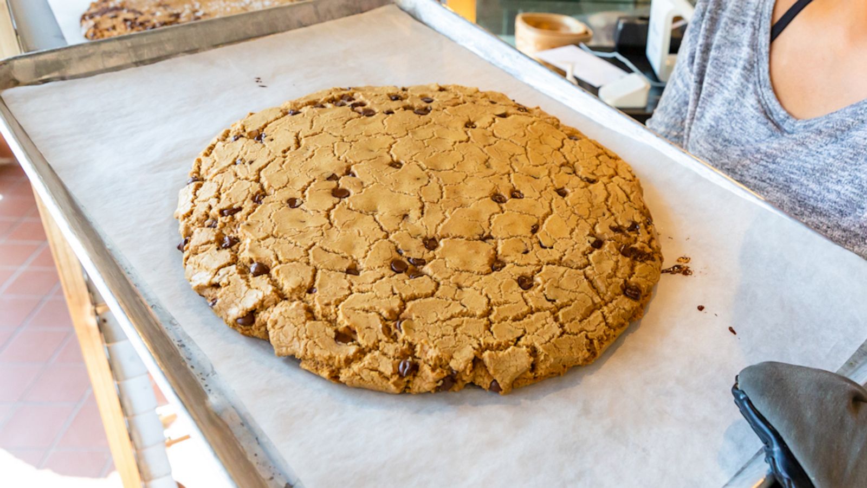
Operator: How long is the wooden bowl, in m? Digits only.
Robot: 0.12
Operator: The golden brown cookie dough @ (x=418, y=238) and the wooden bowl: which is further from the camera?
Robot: wooden bowl
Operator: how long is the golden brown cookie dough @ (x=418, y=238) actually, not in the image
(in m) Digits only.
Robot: 0.44
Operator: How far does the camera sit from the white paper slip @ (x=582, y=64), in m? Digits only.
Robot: 1.35
